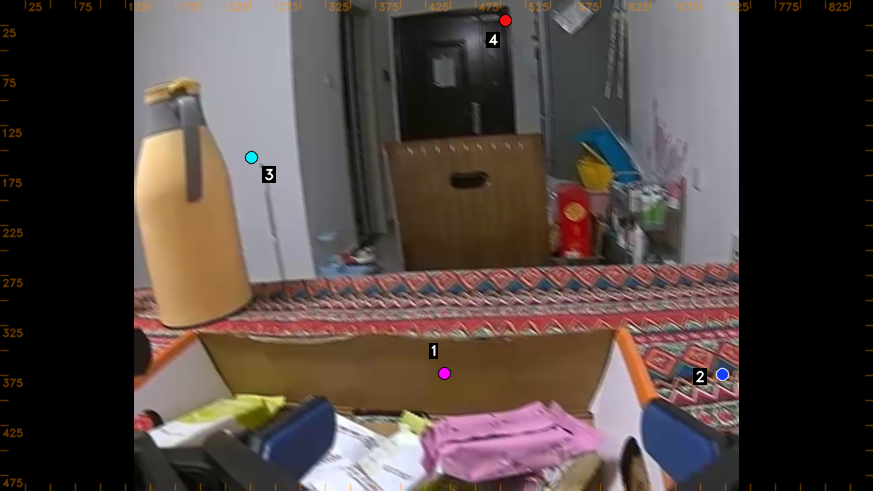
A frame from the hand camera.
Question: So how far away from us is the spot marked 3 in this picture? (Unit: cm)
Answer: Roughly 271 centimetres.

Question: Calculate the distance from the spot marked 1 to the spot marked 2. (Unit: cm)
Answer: Roughly 23 centimetres.

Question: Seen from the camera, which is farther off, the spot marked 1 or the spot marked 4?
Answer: The spot marked 4.

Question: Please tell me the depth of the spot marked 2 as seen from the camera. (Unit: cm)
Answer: Roughly 32 centimetres.

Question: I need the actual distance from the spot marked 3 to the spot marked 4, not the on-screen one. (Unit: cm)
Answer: Roughly 292 centimetres.

